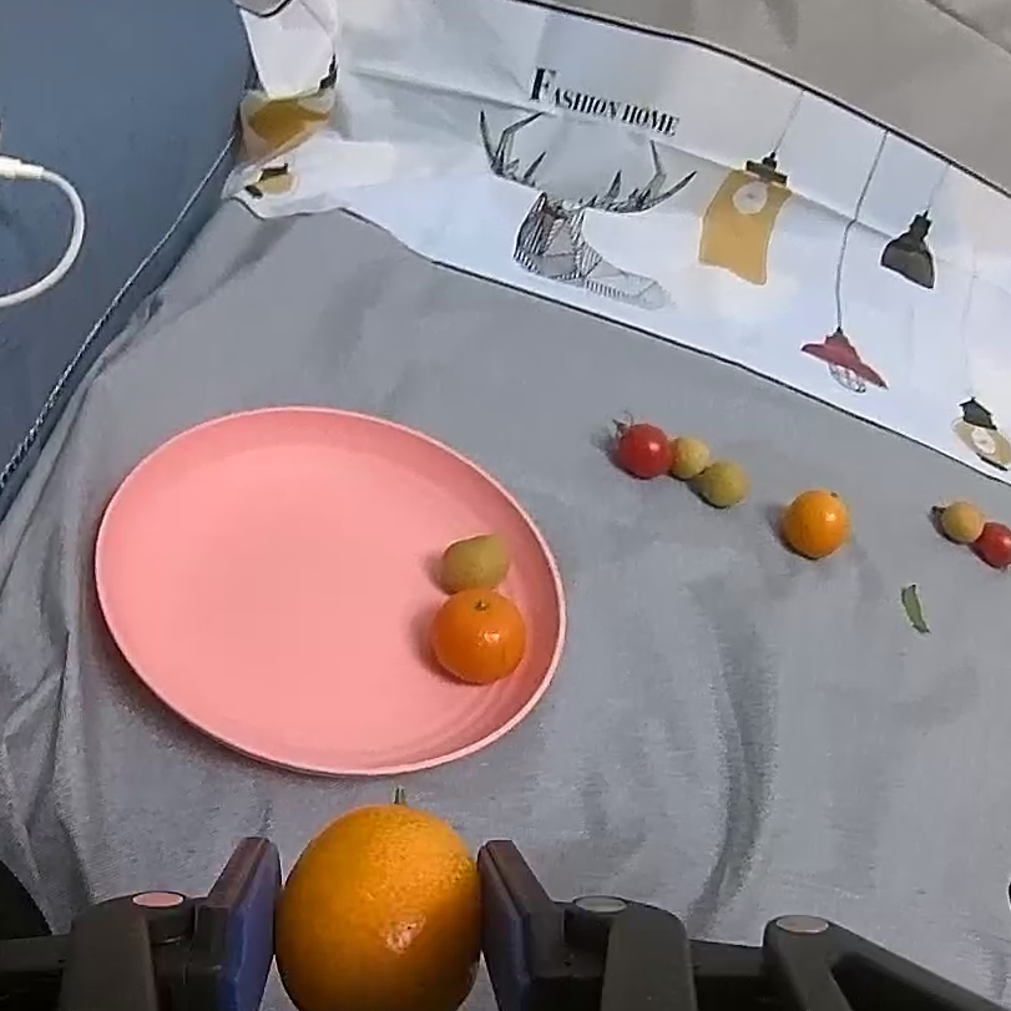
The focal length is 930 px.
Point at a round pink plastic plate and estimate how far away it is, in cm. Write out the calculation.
Location: (234, 602)
Opposite edges: (93, 560), (565, 624)
Size in pixels = √((565 − 93)² + (624 − 560)²) = 476 px
True size ≈ 19.9 cm
Distance from the camera = focal length × true size ÷ size in pixels = 930 × 19.9 ÷ 476 = 38.9 cm
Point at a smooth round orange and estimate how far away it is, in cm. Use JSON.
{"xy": [378, 926], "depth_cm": 12.4}
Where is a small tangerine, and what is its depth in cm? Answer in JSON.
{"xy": [478, 636], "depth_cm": 37.0}
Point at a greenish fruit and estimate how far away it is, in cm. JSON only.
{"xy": [474, 561], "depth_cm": 40.4}
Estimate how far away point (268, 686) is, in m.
0.364
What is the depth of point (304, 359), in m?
0.495
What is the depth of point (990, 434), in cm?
63.2
